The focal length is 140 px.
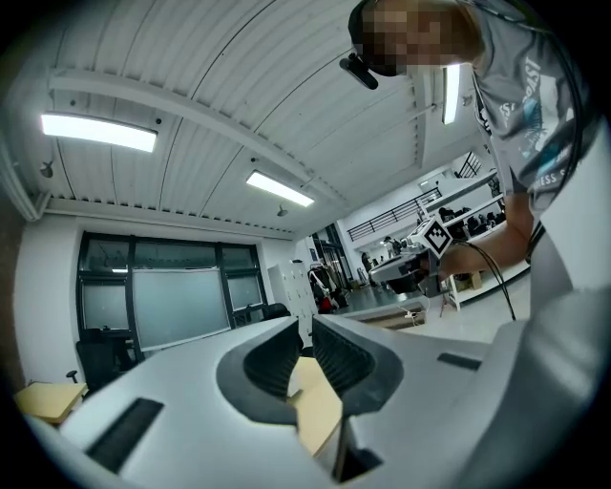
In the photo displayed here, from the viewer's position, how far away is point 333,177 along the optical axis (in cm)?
251.5

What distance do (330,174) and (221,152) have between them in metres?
1.79

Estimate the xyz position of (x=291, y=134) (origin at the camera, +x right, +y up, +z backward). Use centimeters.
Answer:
(-19.5, 135.2, -148.4)

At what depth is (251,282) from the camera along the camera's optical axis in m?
3.24

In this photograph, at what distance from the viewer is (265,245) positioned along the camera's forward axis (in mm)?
3561

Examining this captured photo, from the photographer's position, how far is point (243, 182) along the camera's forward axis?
2.00m

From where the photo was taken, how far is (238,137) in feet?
3.73

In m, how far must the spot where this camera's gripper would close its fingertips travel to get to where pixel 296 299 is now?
3.22

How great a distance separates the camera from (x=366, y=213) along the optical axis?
5.92 metres

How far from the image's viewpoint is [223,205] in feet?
7.59

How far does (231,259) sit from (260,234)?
909mm

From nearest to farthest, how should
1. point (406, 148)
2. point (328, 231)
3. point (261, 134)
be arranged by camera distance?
point (261, 134) < point (406, 148) < point (328, 231)

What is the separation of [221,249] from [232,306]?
1245 mm

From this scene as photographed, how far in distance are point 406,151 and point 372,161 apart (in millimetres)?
760

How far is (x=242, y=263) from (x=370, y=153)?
3.55 metres

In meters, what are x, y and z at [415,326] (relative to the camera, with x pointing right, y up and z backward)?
(1.879, -1.407, -1.962)

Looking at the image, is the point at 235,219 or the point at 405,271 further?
the point at 235,219

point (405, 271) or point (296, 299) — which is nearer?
point (405, 271)

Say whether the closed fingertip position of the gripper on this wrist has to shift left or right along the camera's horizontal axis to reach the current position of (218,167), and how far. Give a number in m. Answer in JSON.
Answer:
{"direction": "left", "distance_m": 1.183}

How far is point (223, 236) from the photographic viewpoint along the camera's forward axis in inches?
108.68

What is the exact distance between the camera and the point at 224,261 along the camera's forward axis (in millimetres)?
2949

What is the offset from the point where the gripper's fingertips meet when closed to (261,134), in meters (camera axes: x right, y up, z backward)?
(-0.544, 1.335, -1.258)

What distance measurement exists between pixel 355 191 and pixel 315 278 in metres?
2.64

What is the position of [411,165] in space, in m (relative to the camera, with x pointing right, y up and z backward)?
(2.368, 1.819, -2.604)

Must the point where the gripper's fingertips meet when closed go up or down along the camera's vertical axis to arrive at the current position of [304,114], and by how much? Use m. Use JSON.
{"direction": "up", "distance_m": 1.517}

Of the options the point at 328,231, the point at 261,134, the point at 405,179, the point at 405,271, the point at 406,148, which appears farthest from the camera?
the point at 328,231

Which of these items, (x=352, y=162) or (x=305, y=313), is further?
(x=305, y=313)
